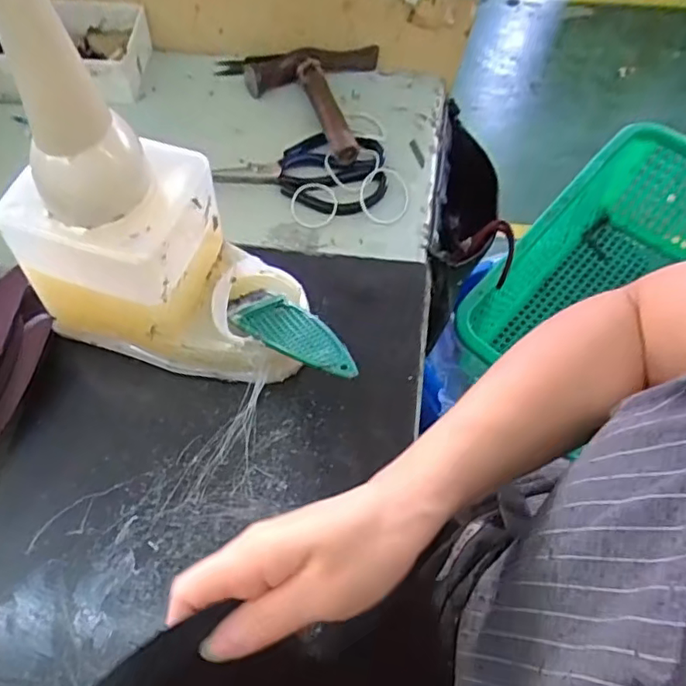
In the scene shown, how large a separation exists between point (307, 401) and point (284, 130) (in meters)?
0.324

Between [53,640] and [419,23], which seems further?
[419,23]

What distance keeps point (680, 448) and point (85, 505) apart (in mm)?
352

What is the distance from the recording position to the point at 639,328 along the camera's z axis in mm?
331

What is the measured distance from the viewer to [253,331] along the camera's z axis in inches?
16.34

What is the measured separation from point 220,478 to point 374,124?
1.351ft

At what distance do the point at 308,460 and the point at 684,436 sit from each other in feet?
0.811

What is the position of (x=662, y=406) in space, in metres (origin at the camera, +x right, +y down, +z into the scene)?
(0.127, 0.029, 0.250)

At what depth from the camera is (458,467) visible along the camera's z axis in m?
0.262

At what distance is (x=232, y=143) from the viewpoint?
63.4 cm

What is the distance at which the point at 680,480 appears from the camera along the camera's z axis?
0.219 meters

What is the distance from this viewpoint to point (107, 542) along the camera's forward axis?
1.206ft

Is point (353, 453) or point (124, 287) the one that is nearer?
point (124, 287)

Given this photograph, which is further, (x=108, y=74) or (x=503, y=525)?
(x=108, y=74)

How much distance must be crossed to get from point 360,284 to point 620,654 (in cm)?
35.9

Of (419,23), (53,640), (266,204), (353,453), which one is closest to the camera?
(53,640)

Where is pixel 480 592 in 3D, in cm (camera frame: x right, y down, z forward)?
(8.0, 14.7, 32.7)

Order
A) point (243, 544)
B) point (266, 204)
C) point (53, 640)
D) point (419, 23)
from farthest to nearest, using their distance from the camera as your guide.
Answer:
point (419, 23), point (266, 204), point (53, 640), point (243, 544)

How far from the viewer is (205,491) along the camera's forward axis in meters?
0.395

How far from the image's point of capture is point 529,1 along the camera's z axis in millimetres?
2063

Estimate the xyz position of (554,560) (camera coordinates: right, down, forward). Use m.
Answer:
(0.091, 0.096, 0.249)

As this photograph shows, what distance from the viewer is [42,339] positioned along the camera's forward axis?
1.425 ft

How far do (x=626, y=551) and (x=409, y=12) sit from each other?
0.583 metres
